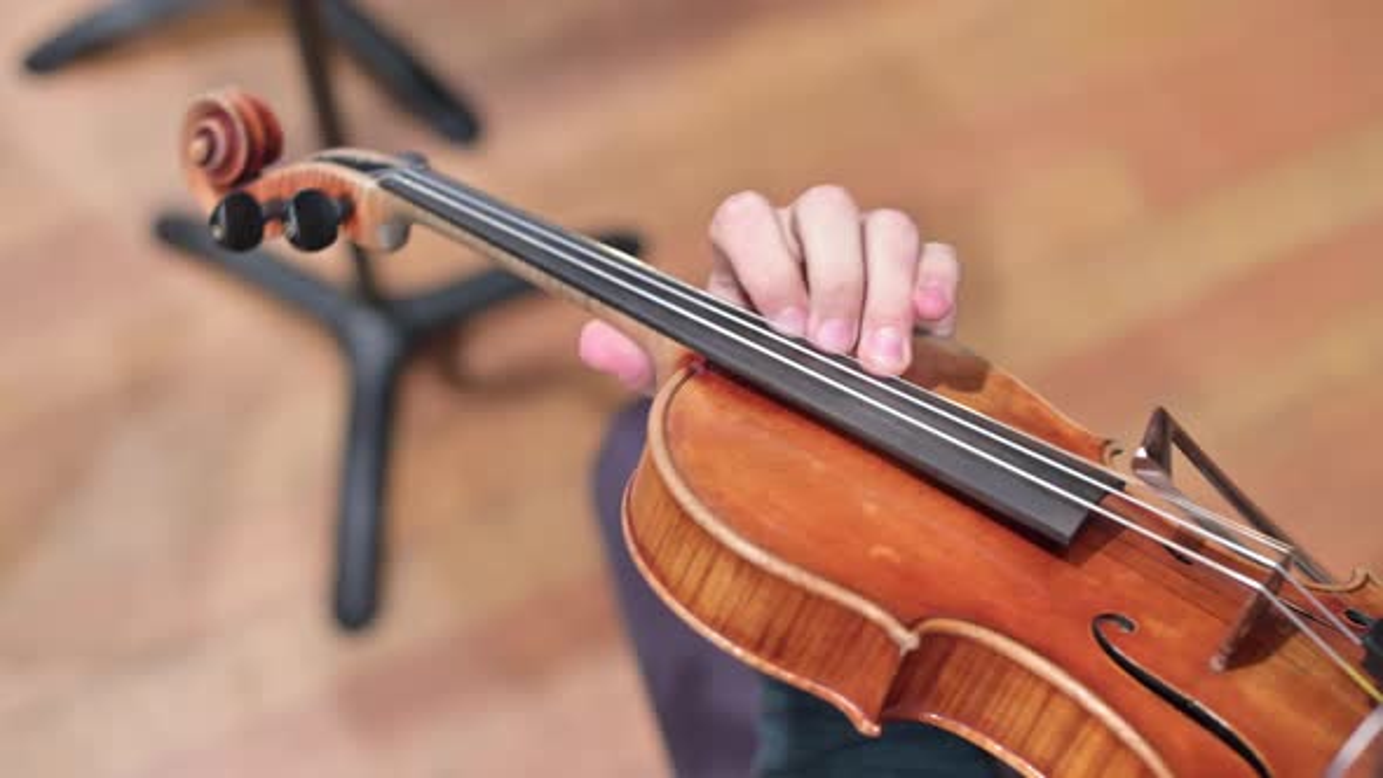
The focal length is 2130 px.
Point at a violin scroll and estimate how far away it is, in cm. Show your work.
Pixel: (282, 190)
Opposite edges: (181, 139), (406, 235)
Span in pixels = sqrt((406 - 181)^2 + (235 - 139)^2) = 245 px
Real span: about 9.3 cm
Distance = focal length * real span / span in pixels = 2130 * 9.3 / 245 = 80.9 cm
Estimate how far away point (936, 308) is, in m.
0.732
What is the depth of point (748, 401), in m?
0.710
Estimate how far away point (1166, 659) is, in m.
0.657
